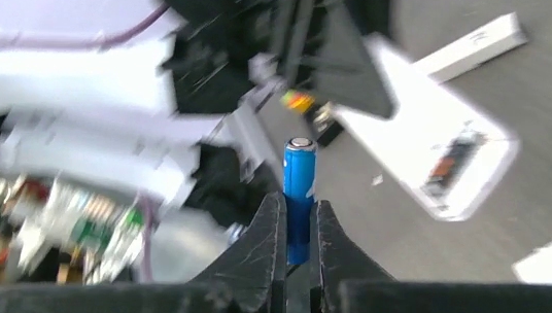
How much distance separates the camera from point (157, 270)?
82.8 cm
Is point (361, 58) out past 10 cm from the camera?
yep
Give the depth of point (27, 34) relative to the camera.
69.6 cm
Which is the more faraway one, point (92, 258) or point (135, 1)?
point (92, 258)
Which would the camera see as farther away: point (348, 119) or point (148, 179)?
point (148, 179)
